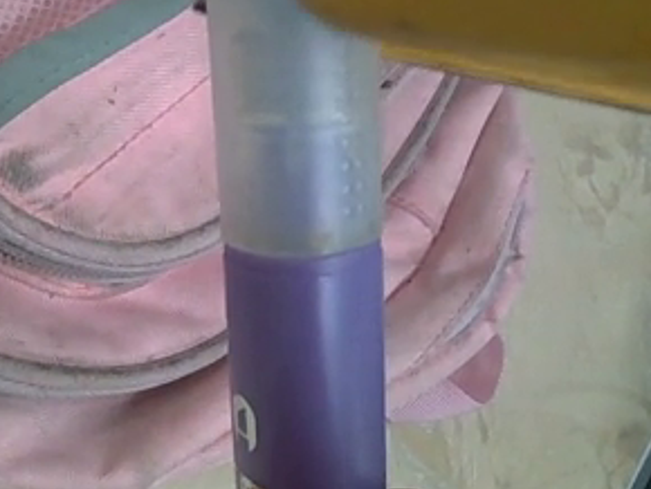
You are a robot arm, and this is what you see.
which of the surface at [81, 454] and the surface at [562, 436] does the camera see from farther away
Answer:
surface at [562, 436]
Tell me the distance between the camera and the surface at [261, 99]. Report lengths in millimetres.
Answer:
74
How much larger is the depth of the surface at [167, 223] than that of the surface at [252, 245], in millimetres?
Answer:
100
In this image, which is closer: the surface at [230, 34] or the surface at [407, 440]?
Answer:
surface at [230, 34]
